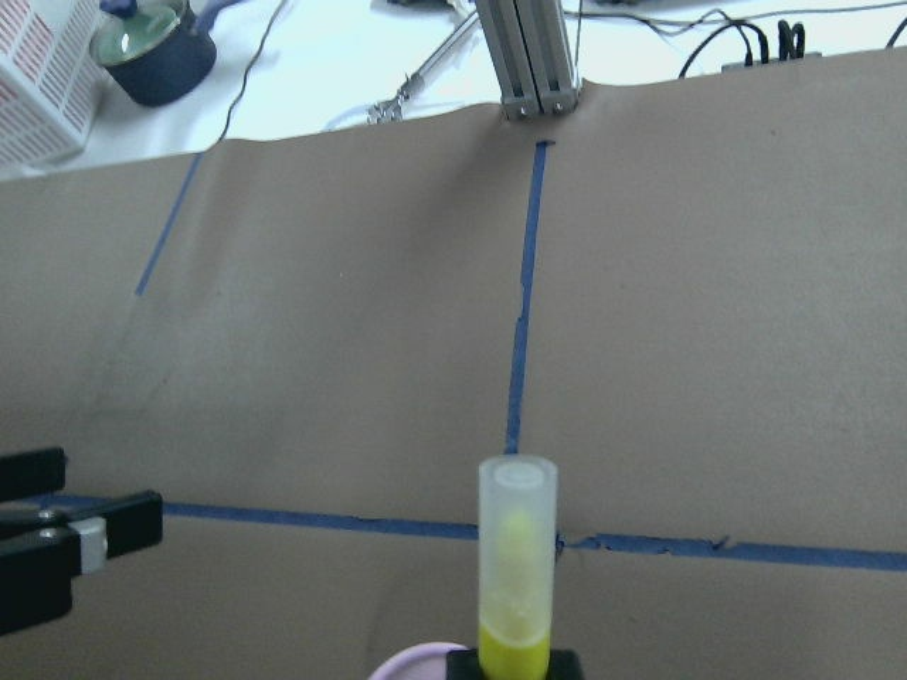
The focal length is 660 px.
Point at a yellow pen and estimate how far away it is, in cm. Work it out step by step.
Location: (517, 485)
Endpoints: (479, 567), (553, 567)
Size in pixels = 553 - 479 = 74 px
Physical size ≈ 1.6 cm
Depth = focal length · physical size / size in pixels = 660 · 1.6 / 74 = 14.3 cm
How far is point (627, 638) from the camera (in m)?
0.368
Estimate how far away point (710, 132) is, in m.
0.530
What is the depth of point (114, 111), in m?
1.052
